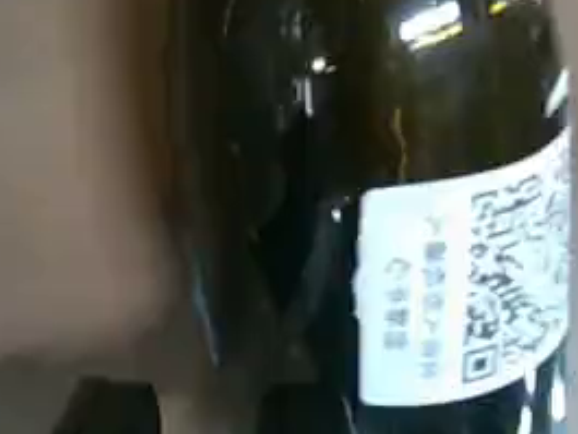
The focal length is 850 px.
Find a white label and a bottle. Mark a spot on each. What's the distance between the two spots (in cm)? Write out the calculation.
White label: pixel (463, 254), depth ≈ 15.3 cm
Bottle: pixel (389, 112), depth ≈ 14.3 cm
Difference in the image plane ≈ 2.9 cm
Depth difference = 15.3 - 14.3 = 1.0 cm
Total distance = √(difference in the image plane² + depth difference²) = √(2.9² + 1.0²) = 3.1 cm
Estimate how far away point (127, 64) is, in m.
0.193
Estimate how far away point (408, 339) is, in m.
0.156
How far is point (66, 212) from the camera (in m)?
0.192
